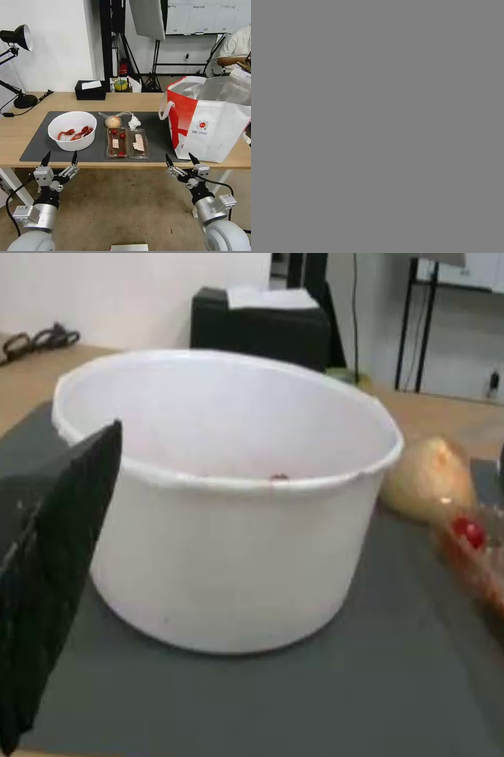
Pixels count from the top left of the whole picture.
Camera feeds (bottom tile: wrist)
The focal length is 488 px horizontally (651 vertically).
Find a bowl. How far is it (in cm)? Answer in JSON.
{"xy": [232, 492], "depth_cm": 22.0}
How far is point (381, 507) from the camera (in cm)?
43.5
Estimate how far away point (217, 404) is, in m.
0.41
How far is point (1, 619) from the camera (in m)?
0.07
